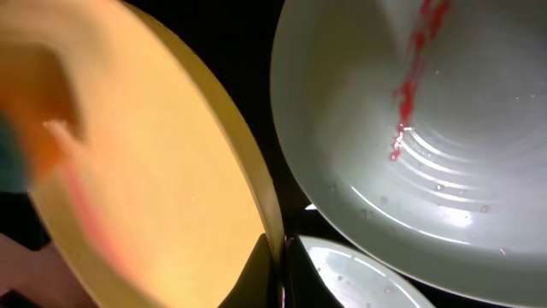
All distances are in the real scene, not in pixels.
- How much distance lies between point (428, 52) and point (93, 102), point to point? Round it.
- About 16 centimeters
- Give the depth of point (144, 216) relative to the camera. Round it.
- About 14 centimeters
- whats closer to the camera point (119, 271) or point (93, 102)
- Point (93, 102)
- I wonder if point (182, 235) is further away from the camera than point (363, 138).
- No
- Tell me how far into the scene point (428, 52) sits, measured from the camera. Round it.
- About 13 centimeters
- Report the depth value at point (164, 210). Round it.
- About 13 centimeters
